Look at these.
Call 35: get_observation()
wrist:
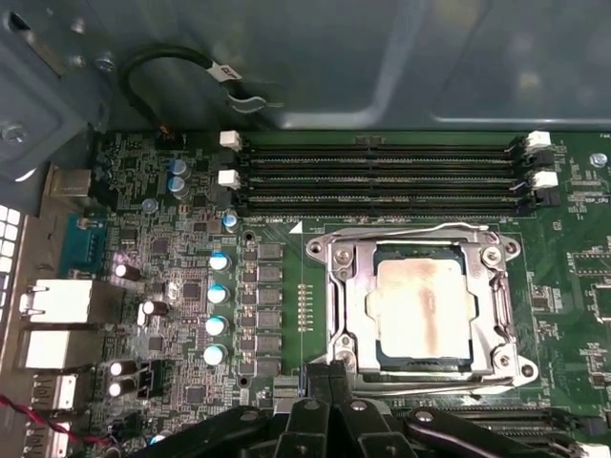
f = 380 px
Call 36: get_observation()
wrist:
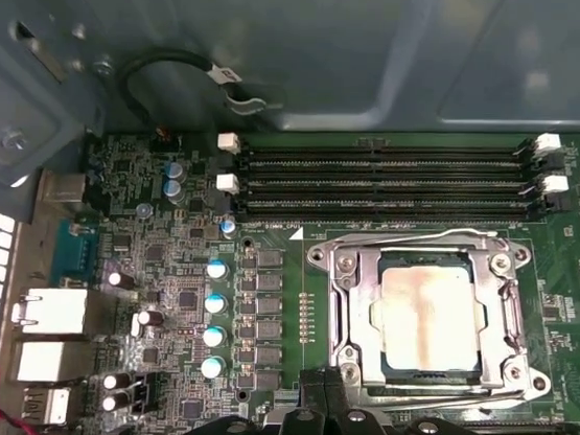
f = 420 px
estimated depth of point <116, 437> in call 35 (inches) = 5.8
